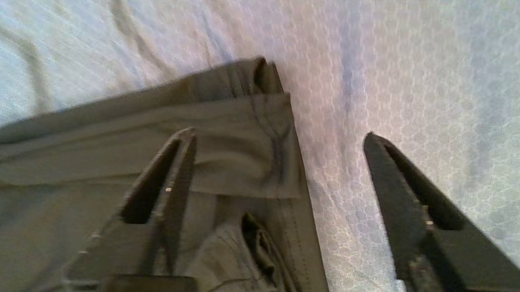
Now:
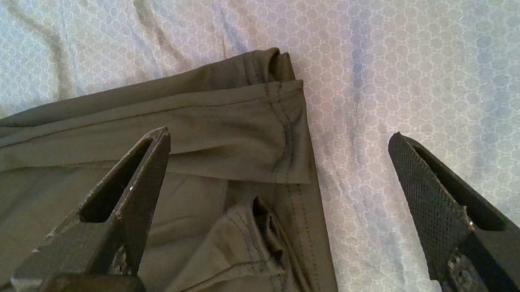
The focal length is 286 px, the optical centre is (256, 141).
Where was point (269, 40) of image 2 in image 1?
[254, 46]
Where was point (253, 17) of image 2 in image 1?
[236, 22]
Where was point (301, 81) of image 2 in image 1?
[287, 94]
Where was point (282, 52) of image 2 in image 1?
[268, 61]
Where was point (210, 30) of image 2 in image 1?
[192, 36]
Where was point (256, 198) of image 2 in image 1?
[246, 215]
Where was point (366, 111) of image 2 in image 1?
[357, 121]
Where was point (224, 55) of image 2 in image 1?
[208, 62]
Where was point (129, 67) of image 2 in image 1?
[109, 77]
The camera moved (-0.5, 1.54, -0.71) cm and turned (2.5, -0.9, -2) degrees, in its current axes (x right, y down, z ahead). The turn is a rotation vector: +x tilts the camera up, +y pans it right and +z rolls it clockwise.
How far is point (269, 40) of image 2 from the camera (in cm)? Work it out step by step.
In image 1: (254, 46)
Lens distortion: small
With the camera's turn undone = (254, 46) rotated by (-2.5, 0.9, 2) degrees = (262, 60)
Parallax in y = 60 - 40 = 20 px
Pixels from centre = 60 - 141 = -81 px
Depth = (focal length * move down - pixels from centre * move ahead) / parallax = (286 * 1.54 - (-81) * (-0.71)) / 20 = (440.44 - 57.51) / 20 = 382.93 / 20 = 19.1 cm
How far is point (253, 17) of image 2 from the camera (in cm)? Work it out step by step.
In image 1: (236, 22)
Lens distortion: small
With the camera's turn undone = (236, 22) rotated by (-2.5, 0.9, 2) degrees = (245, 36)
Parallax in y = 36 - 17 = 19 px
Pixels from centre = 36 - 141 = -105 px
Depth = (focal length * move down - pixels from centre * move ahead) / parallax = (286 * 1.54 - (-105) * (-0.71)) / 19 = (440.44 - 74.55) / 19 = 365.89 / 19 = 19.3 cm
